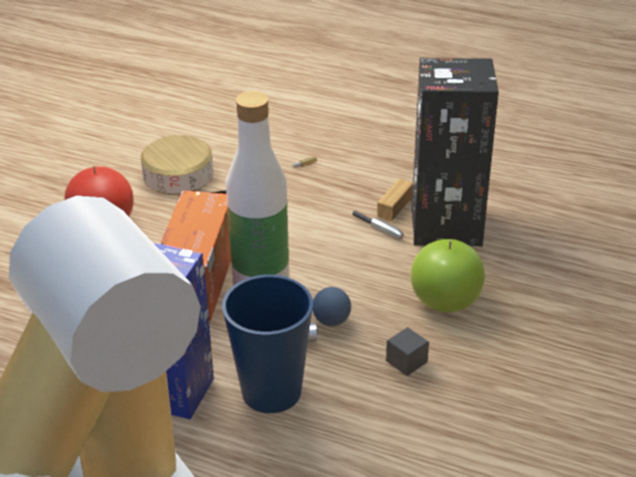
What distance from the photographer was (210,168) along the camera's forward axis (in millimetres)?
1328

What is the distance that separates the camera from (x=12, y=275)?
66.3 cm

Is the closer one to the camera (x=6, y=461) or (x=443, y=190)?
(x=6, y=461)

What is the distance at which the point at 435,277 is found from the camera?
3.635 feet

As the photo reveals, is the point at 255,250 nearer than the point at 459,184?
Yes

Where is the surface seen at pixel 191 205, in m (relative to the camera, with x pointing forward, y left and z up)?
(1.179, 0.134, 0.035)

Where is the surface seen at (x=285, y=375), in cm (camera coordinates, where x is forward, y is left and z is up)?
(100.6, 2.9, -12.3)

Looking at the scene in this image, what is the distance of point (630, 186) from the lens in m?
1.33

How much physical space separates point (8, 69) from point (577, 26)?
827 mm

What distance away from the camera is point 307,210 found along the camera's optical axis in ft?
4.24

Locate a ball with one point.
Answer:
(331, 306)

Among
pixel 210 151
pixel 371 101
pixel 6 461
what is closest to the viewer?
pixel 6 461

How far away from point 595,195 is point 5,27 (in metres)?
0.91

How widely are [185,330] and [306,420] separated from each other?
40.4 centimetres

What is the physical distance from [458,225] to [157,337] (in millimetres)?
632

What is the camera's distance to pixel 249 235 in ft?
3.62

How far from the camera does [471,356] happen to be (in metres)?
1.10

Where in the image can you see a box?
[453,149]

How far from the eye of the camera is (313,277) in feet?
3.92
